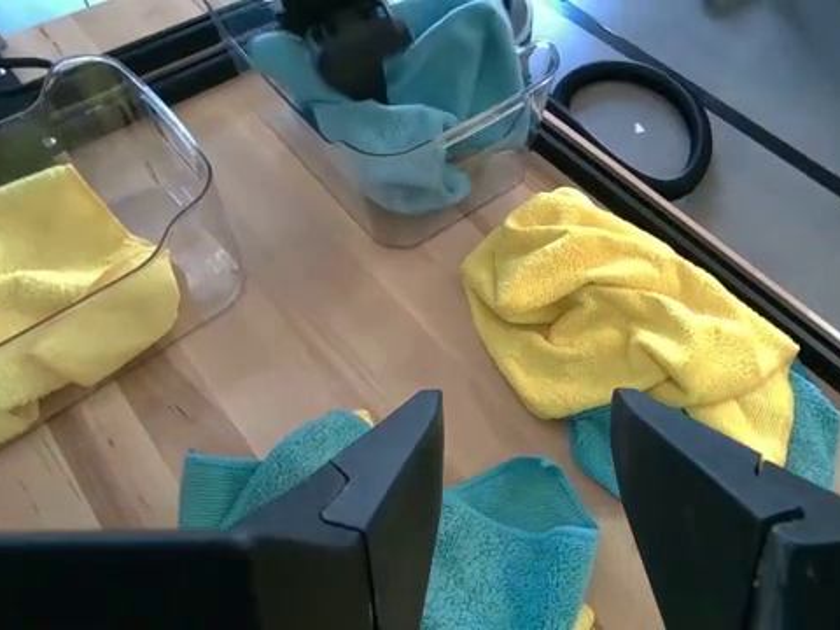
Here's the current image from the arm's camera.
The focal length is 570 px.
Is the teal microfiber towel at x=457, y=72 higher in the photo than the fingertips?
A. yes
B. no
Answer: A
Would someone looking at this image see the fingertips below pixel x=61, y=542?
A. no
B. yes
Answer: A
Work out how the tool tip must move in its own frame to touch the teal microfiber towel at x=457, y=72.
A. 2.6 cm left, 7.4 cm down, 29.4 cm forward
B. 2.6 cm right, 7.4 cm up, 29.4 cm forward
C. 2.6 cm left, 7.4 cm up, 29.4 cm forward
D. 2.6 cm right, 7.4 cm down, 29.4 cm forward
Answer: C
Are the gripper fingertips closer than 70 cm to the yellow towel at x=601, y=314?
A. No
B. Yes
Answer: B
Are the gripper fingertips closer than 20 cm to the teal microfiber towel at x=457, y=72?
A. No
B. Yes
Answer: A
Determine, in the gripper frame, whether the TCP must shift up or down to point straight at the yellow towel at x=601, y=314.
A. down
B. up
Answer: A
